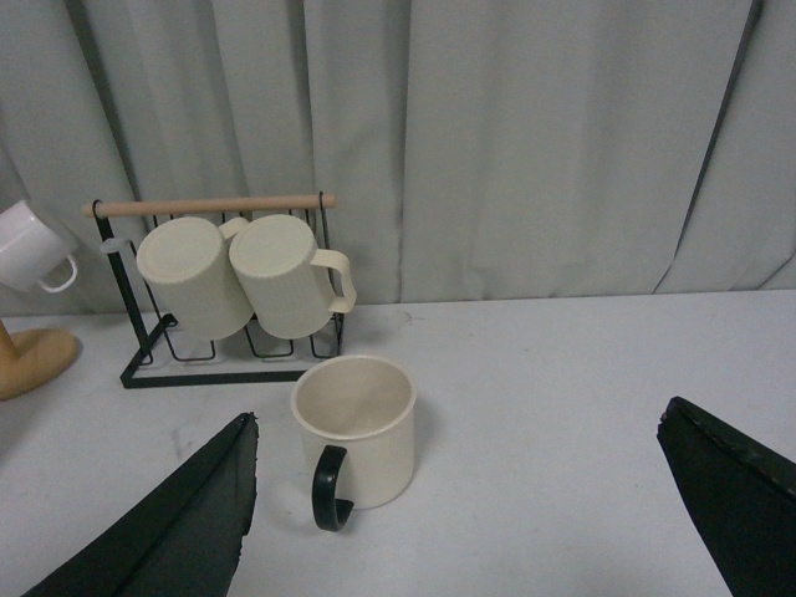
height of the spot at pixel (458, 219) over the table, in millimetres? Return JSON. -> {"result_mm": 125}
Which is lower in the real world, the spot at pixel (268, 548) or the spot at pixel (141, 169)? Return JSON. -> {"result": "spot at pixel (268, 548)"}
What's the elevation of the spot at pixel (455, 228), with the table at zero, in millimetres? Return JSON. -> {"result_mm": 112}
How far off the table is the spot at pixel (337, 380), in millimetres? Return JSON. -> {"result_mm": 68}
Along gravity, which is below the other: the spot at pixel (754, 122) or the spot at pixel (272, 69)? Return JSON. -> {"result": "spot at pixel (754, 122)"}
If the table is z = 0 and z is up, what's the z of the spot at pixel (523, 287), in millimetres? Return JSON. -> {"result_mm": 22}
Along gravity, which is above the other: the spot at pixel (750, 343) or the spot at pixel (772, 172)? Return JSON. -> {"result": "spot at pixel (772, 172)"}
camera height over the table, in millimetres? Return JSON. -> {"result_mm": 333}
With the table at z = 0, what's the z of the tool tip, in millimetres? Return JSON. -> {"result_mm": 261}
